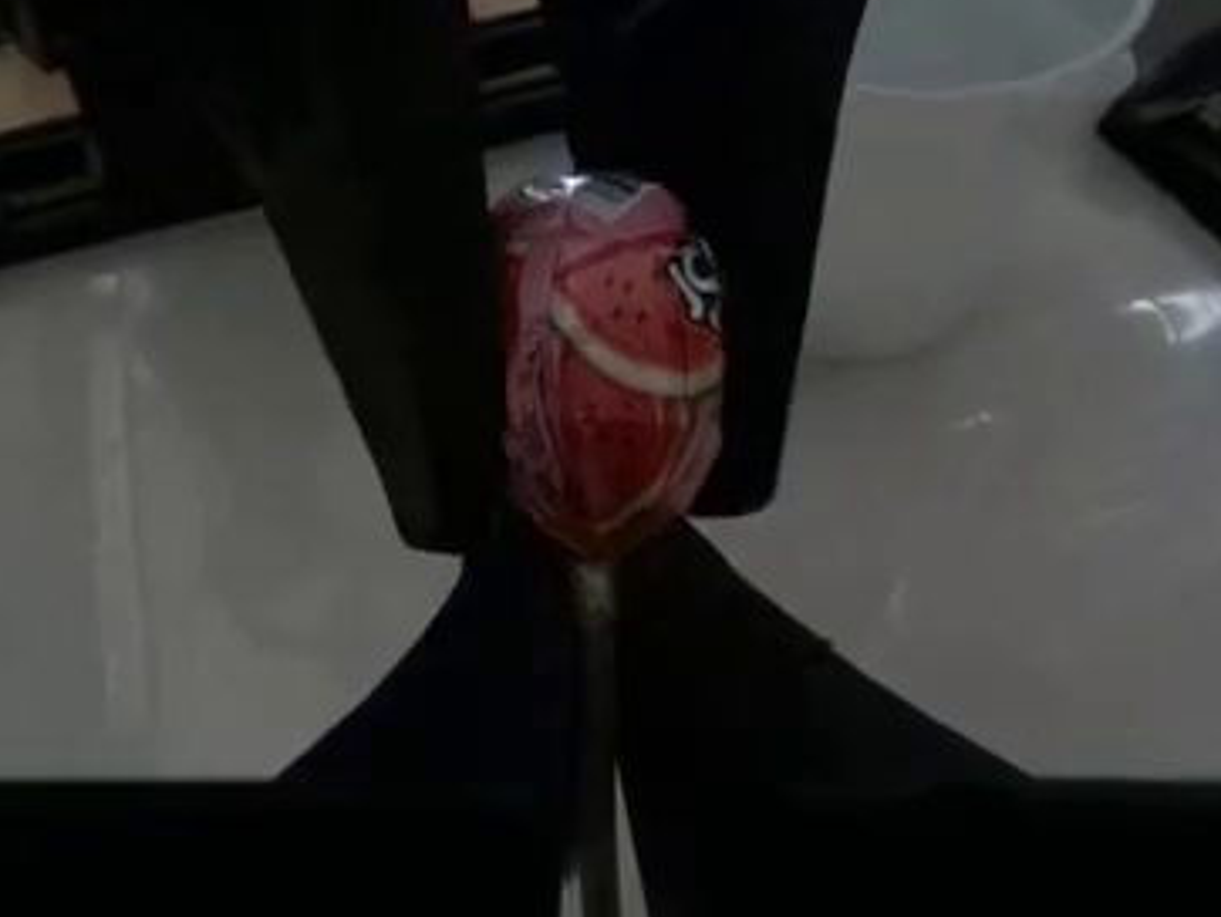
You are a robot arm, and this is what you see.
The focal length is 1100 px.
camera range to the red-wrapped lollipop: 9.1cm
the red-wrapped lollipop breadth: 1.9cm
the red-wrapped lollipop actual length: 3.3cm
